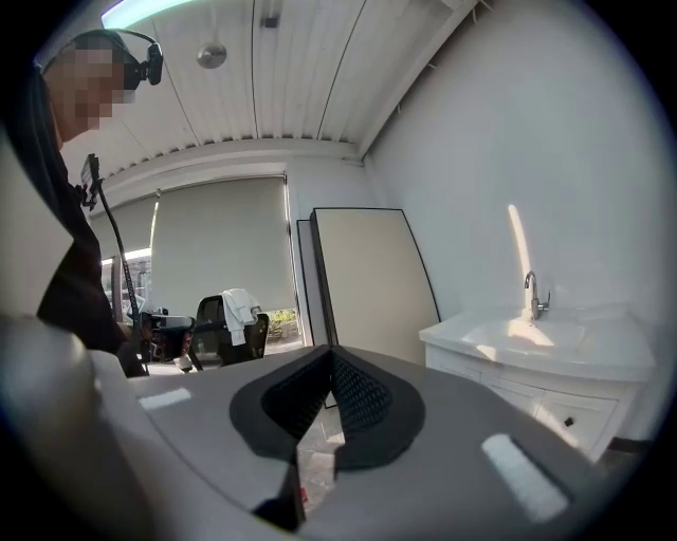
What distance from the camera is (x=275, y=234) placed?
179.7 centimetres

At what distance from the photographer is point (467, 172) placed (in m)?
0.86

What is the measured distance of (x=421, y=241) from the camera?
4.600 ft

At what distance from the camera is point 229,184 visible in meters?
1.70

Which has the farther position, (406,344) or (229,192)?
(229,192)

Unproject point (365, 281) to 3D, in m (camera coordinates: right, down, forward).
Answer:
(0.229, 0.122, 1.202)

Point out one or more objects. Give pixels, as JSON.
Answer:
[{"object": "drawer", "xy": [571, 413]}]

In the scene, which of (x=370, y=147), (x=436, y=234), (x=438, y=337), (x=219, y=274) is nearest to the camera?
(x=438, y=337)

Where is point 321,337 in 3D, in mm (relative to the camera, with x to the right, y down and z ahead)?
(-132, 653, 1365)

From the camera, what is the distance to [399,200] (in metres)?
1.62

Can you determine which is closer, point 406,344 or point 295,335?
point 406,344

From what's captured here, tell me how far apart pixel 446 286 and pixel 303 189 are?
1.82 m

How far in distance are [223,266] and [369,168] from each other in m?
2.25

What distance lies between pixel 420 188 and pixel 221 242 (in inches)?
85.85

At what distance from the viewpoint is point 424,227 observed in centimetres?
134.8

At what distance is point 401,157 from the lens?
147.2cm

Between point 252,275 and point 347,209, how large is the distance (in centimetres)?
123.4

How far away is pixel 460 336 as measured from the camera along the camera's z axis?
24.87 inches
